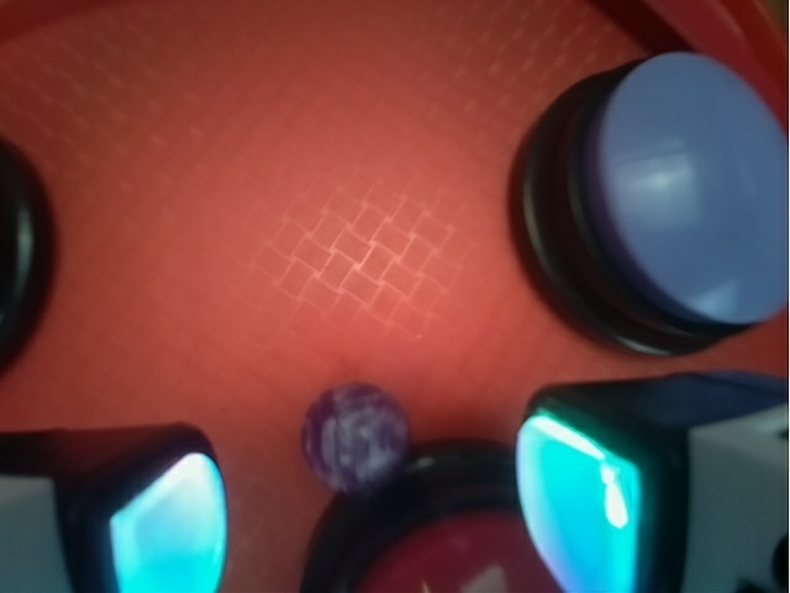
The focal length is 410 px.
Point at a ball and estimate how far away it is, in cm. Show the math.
Location: (354, 431)
Opposite edges: (356, 383), (356, 493)
Span in pixels = 493 − 383 = 110 px
Real span ≈ 2.4 cm
Depth = focal length × real span ÷ span in pixels = 410 × 2.4 ÷ 110 = 8.9 cm
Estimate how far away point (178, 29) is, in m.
0.12
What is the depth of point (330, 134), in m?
0.12
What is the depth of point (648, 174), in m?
0.09
